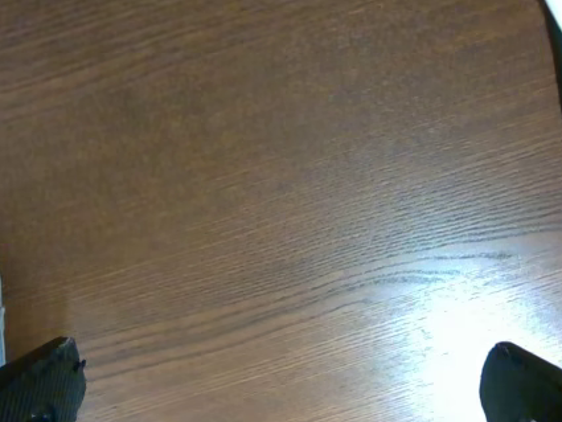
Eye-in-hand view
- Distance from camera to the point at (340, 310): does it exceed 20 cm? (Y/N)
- Y
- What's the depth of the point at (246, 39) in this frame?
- about 23.4 cm
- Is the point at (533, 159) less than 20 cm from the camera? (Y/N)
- N
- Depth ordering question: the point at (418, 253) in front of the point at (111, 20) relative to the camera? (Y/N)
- N
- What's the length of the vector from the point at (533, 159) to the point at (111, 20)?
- about 25.8 cm
